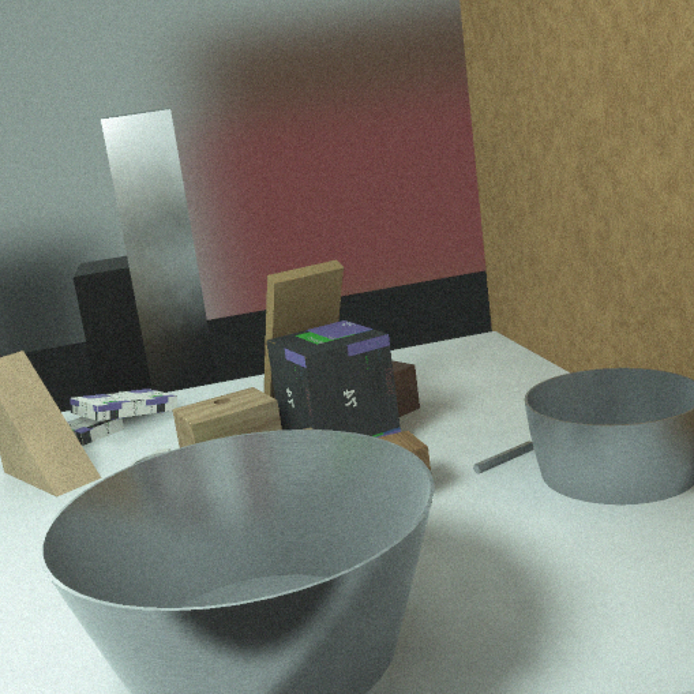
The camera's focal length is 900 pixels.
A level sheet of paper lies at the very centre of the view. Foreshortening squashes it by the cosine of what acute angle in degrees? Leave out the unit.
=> 75
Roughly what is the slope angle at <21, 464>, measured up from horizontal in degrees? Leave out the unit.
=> 90
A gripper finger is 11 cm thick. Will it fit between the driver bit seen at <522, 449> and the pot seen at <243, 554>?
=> yes
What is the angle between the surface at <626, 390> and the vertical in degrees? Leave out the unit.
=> 5
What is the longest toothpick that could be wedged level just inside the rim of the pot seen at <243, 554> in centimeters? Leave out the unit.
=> 24
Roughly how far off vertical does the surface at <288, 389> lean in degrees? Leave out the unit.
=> 0
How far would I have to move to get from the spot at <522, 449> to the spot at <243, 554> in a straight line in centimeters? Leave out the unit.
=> 29
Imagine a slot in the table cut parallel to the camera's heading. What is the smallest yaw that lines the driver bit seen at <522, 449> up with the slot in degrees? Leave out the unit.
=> 56
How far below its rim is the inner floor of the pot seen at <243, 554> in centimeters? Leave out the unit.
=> 10
